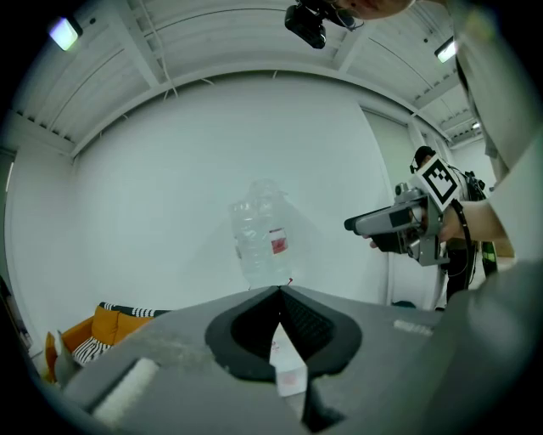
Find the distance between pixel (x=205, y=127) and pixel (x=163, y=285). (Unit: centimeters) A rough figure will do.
135 centimeters
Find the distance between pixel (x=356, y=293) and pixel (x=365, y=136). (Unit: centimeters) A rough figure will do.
152 centimeters
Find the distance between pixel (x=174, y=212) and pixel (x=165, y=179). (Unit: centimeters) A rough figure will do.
30 centimeters
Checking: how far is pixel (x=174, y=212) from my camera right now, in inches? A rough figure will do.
33 inches
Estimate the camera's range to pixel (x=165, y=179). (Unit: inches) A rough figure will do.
33 inches
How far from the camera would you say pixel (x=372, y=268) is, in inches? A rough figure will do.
37 inches
